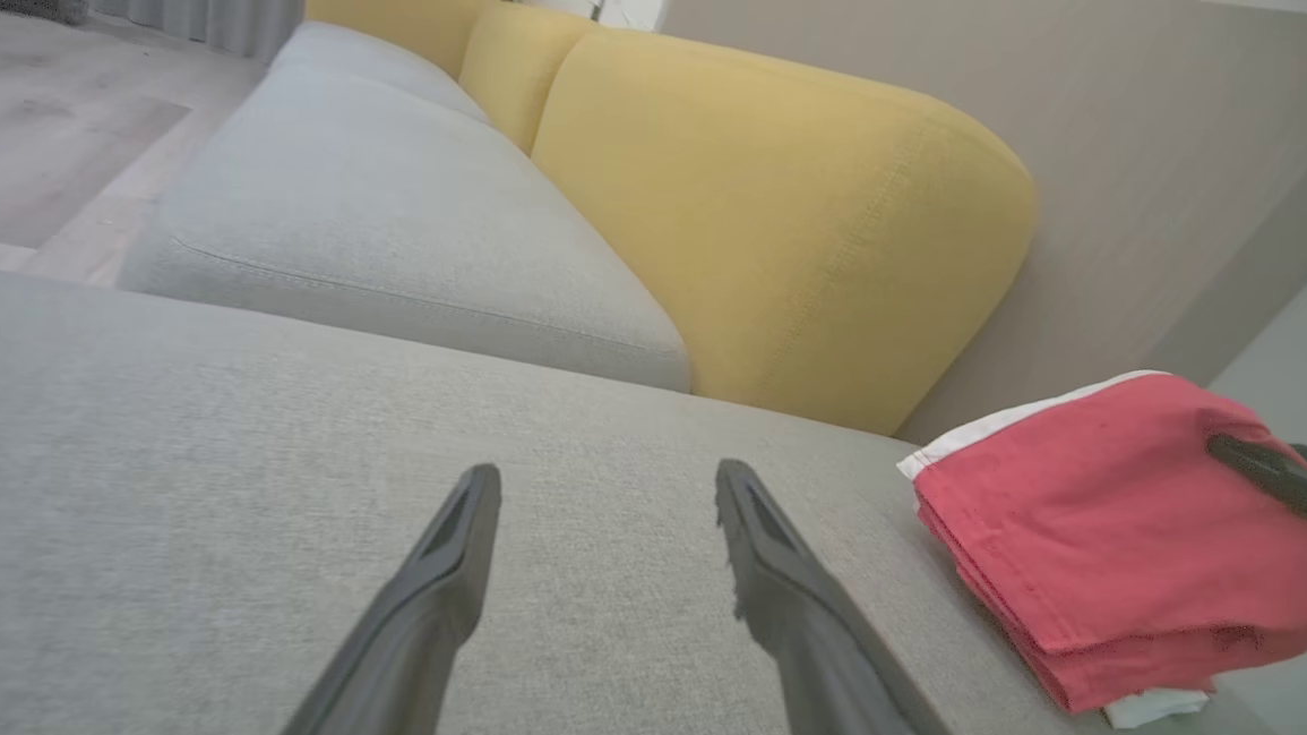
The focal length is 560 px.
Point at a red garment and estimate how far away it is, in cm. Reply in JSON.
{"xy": [1143, 567], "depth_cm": 26.1}
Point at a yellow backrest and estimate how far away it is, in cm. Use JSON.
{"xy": [807, 202], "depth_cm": 60.2}
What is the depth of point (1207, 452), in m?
0.259
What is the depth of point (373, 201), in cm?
56.0
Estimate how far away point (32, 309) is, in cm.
24.3
